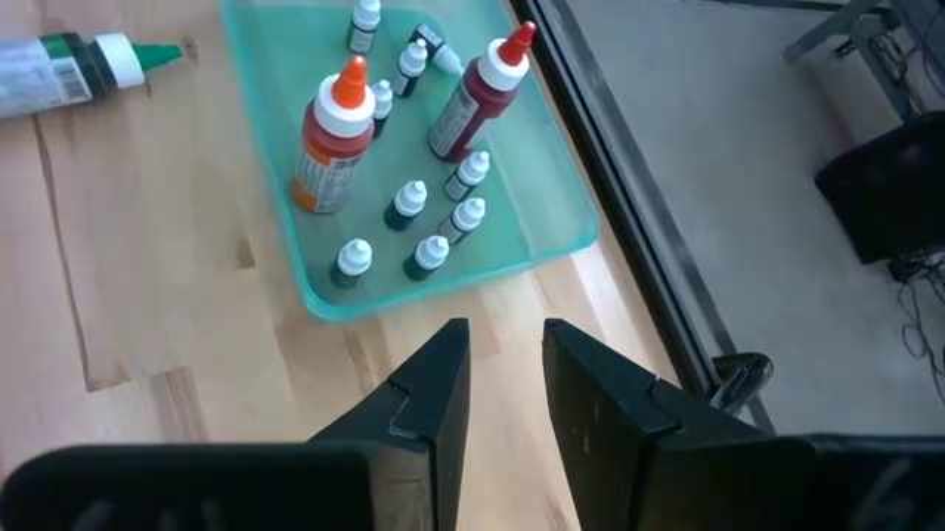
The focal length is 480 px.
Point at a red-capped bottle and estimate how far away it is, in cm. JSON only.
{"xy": [480, 101], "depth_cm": 29.7}
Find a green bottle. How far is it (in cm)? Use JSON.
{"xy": [64, 71], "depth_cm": 24.2}
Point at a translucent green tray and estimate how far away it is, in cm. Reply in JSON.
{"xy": [287, 34], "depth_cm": 33.9}
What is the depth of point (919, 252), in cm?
202.1
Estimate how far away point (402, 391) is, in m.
0.071
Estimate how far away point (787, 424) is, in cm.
163.3
